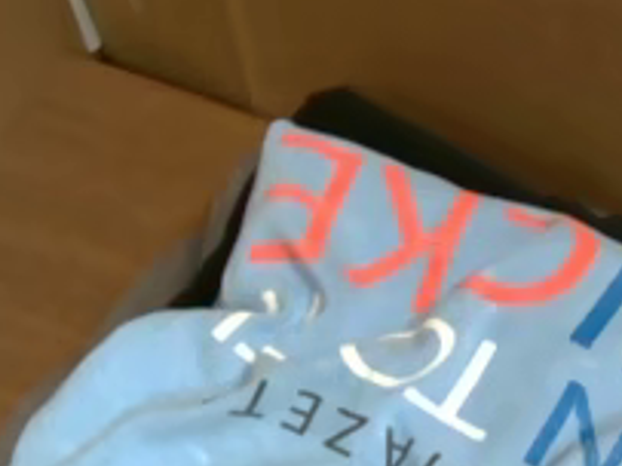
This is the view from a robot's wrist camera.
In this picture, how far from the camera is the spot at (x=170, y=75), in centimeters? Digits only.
61.0

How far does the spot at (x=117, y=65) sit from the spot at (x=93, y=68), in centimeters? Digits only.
1.4

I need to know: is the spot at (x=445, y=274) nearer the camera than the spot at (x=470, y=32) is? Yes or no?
Yes

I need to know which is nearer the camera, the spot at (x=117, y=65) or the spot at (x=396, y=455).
spot at (x=396, y=455)

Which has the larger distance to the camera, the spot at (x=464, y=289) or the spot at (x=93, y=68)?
spot at (x=93, y=68)

